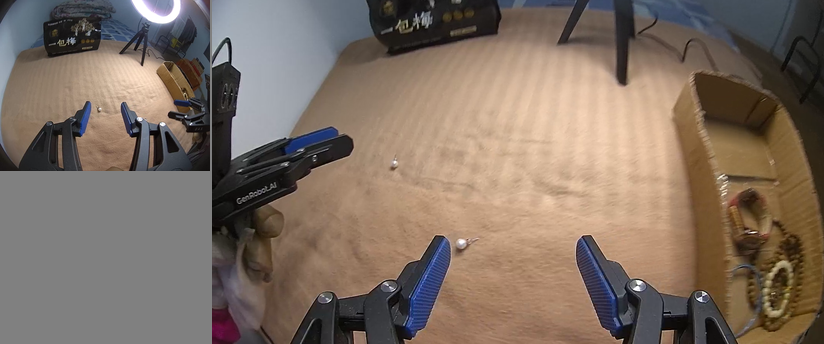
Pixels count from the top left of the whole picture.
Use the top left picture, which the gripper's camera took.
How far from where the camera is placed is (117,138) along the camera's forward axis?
6.20 inches

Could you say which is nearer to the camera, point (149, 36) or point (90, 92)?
point (90, 92)

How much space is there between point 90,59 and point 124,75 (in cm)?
14.3

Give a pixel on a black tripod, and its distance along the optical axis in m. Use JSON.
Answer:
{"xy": [145, 41], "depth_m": 0.292}

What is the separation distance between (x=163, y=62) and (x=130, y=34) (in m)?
0.51

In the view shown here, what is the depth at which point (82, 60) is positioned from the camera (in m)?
0.29

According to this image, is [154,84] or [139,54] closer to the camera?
[154,84]

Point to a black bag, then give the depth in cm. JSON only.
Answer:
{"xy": [73, 37], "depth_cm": 26.2}

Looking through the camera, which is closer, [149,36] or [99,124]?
[99,124]

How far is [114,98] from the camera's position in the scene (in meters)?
0.22

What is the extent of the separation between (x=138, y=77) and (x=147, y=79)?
4.5 centimetres

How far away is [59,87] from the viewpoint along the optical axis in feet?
0.68

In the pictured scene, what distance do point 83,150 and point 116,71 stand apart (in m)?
0.26

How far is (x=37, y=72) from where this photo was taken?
0.711 ft

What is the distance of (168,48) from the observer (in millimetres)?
1704

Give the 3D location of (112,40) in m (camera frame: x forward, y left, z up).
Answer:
(0.429, -0.042, 0.249)

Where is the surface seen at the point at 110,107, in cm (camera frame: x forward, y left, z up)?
(20.3, -1.5, -6.5)

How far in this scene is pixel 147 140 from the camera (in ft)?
0.15

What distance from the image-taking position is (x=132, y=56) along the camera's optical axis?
1.238ft
